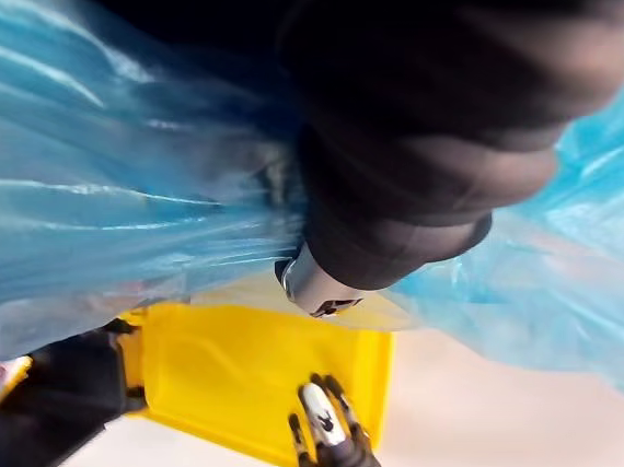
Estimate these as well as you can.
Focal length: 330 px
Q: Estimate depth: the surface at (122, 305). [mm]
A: 136
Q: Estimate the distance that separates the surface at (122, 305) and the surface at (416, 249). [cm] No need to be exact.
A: 12
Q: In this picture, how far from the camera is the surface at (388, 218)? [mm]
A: 79
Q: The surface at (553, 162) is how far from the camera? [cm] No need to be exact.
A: 7
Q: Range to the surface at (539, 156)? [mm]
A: 62
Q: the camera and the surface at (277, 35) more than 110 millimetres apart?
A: No.
